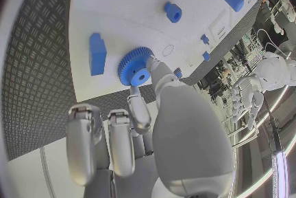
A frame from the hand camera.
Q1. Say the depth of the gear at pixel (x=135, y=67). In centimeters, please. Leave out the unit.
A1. 12.3

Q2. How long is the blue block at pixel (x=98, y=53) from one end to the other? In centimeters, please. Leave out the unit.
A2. 3.2

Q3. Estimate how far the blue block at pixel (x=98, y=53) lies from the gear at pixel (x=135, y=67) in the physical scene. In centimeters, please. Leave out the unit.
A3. 6.5

